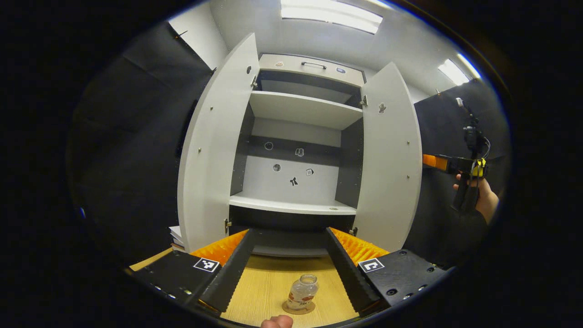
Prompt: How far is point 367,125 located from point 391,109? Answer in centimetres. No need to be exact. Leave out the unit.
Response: 14

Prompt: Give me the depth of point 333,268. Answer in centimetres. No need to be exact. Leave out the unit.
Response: 48

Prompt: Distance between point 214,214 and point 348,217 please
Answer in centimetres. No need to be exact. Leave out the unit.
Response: 47

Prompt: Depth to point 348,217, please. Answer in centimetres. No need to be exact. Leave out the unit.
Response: 51

